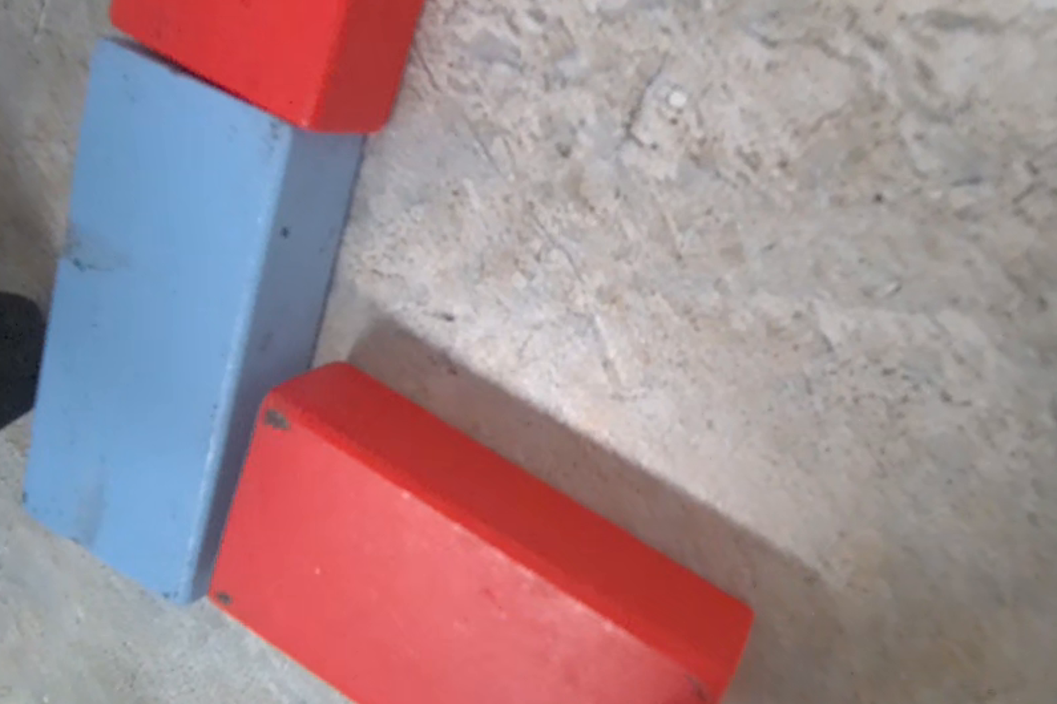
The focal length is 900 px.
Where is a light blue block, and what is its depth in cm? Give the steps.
Pixel: (213, 197)
Opposite edges: (116, 568), (229, 96)
Span in the image = √((229 - 116)² + (568 - 96)²) = 485 px
Physical span ≈ 5.8 cm
Depth = focal length × physical span / span in the image = 900 × 5.8 / 485 = 10.8 cm
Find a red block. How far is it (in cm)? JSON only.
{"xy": [496, 623], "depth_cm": 9.7}
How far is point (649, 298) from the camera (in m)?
0.105
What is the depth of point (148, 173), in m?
0.104
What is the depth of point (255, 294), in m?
0.103
